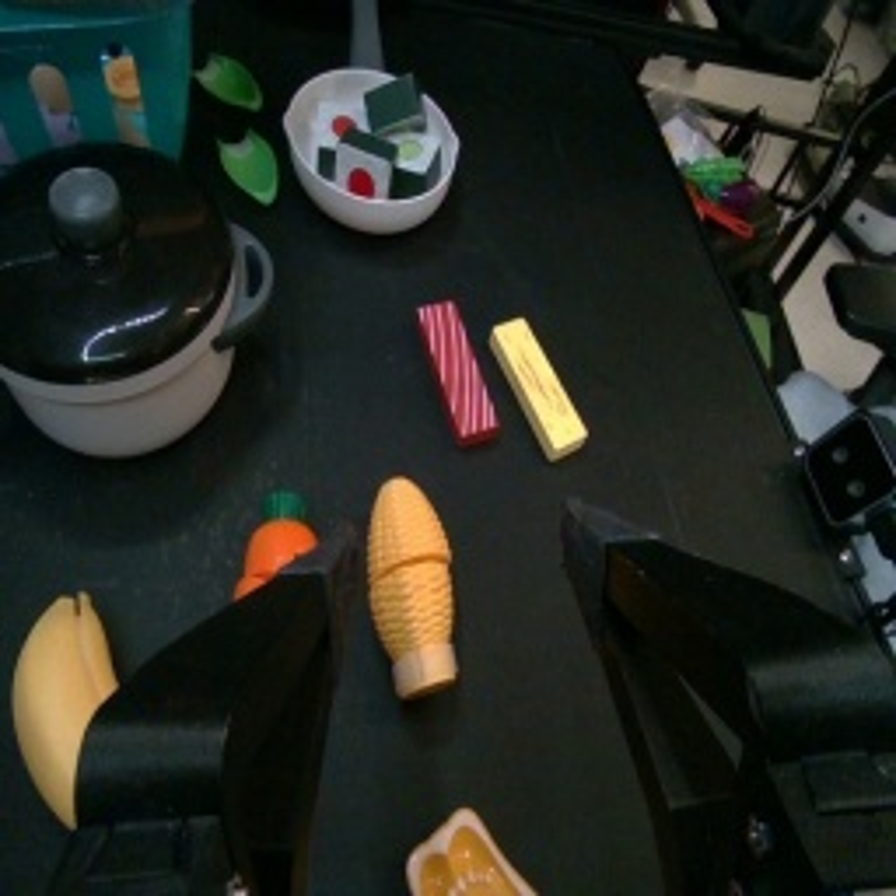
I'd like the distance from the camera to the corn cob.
236 mm
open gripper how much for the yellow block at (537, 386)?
29 mm
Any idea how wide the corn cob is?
37 mm
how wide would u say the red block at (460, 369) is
27 mm
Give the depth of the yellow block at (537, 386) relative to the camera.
332 mm
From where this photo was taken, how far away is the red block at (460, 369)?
323 mm
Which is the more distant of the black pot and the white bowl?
the white bowl
